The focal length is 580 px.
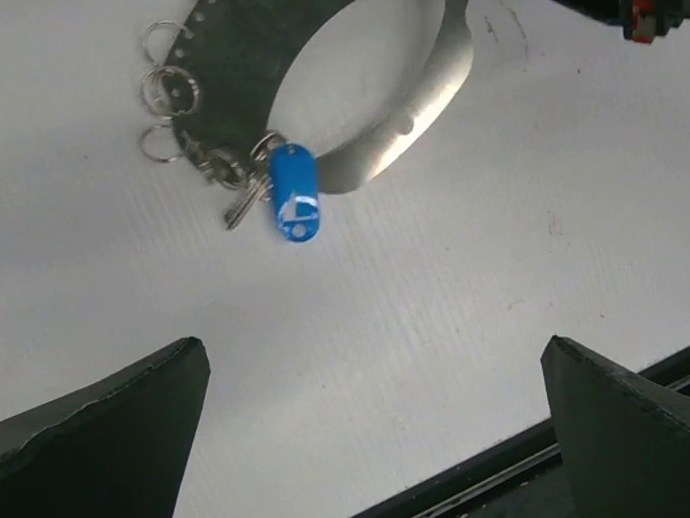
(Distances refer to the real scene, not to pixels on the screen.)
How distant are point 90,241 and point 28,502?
230 millimetres

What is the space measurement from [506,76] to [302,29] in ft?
0.374

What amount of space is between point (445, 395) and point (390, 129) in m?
0.156

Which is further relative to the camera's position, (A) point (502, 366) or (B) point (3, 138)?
(A) point (502, 366)

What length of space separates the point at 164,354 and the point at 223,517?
0.225 m

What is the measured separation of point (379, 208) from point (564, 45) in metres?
0.142

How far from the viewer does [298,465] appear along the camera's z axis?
323mm

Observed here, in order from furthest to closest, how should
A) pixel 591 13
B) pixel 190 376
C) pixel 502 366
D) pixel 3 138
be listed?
pixel 502 366 > pixel 3 138 > pixel 591 13 > pixel 190 376

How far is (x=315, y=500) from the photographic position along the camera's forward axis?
1.075 feet

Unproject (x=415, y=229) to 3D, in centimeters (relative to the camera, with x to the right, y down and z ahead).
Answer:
(3.9, -1.6, 31.8)

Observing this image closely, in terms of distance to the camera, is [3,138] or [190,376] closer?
[190,376]

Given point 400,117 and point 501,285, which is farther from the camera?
point 501,285

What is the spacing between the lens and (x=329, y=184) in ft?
1.002

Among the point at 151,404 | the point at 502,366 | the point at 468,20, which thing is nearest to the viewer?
the point at 151,404

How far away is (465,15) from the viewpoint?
0.309 m

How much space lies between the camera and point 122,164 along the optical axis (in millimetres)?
287

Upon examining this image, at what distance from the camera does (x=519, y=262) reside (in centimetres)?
33.3

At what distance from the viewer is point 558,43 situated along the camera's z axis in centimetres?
32.1

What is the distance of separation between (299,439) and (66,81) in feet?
0.706

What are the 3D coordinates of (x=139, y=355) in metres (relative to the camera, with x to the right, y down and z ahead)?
(-0.104, 0.050, 0.299)

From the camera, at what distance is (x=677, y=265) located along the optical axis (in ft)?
1.167

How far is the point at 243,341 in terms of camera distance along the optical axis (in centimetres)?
30.8

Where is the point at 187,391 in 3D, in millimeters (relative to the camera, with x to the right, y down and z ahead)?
(-37, 31, 136)
